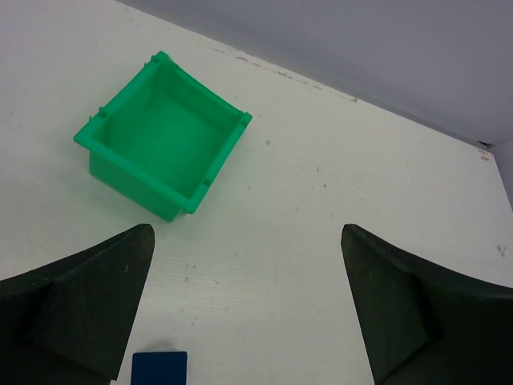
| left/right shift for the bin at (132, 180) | 115 mm to the left. |
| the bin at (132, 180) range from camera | 299 mm. |
